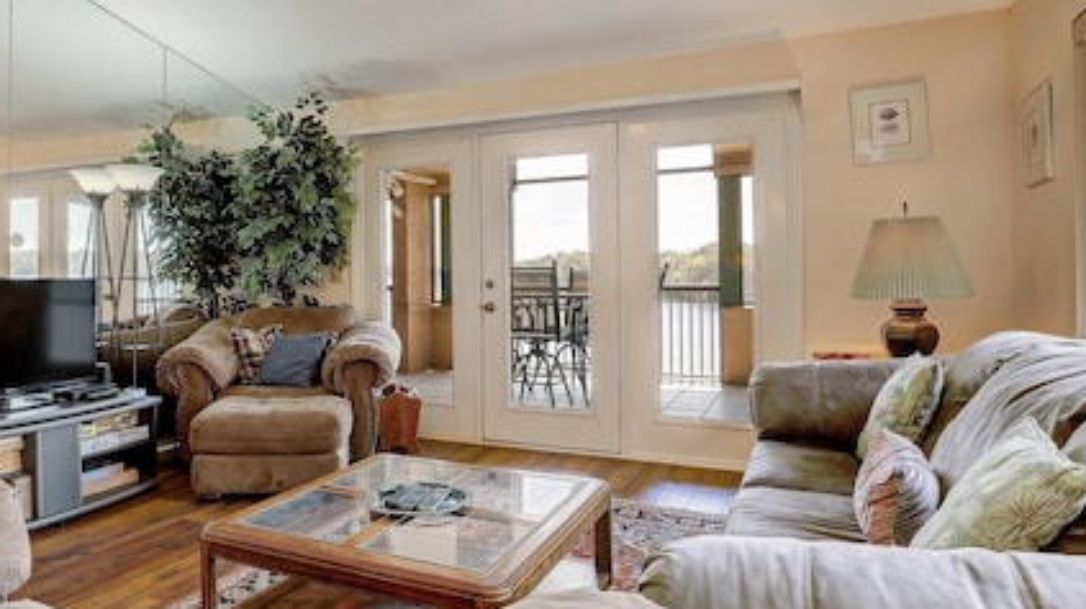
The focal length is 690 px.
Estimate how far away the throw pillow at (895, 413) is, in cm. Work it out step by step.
Endpoints: (911, 357), (863, 459)
Actual size ≈ 34.7 cm
Size in pixels = √((911 − 863)² + (459 − 357)²) = 113 px
Distance = focal length × actual size / size in pixels = 690 × 34.7 / 113 = 211.9 cm
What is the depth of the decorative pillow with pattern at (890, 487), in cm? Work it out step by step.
Endpoints: (884, 428), (884, 545)
Actual size ≈ 25.2 cm
Size in pixels = 545 − 428 = 117 px
Distance = focal length × actual size / size in pixels = 690 × 25.2 / 117 = 148.6 cm
